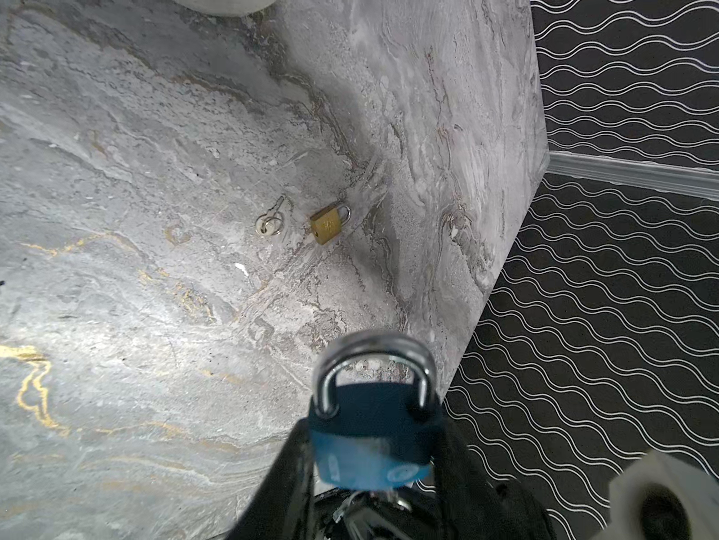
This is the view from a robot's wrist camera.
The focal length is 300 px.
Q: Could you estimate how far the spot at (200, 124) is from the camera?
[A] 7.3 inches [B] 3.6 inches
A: A
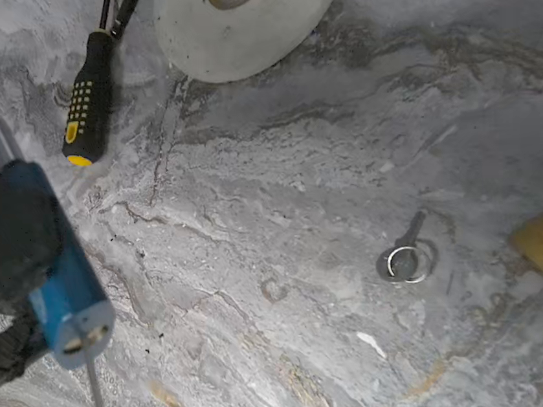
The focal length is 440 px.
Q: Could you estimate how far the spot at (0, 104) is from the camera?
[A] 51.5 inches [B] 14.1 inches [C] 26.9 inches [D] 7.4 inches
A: B
